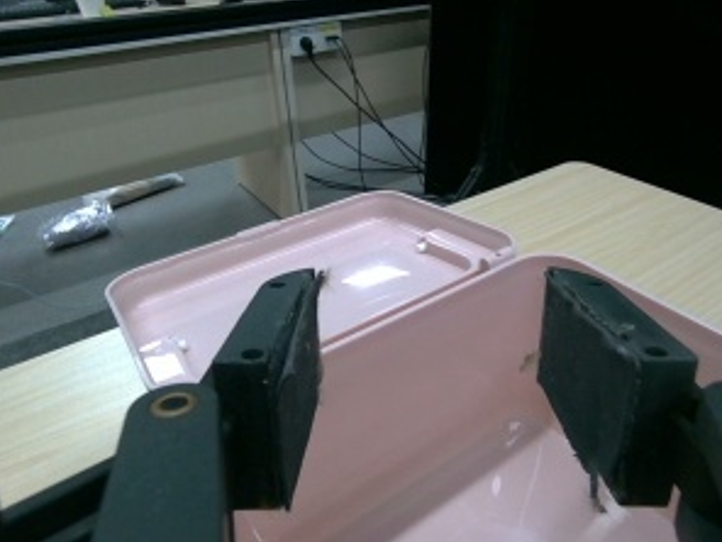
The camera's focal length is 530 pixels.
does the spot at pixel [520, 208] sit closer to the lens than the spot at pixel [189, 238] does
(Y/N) Y.
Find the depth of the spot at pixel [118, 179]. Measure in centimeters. 148.0 cm.
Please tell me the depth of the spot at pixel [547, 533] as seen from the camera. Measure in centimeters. 28.8 cm.
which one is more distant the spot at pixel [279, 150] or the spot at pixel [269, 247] The spot at pixel [279, 150].
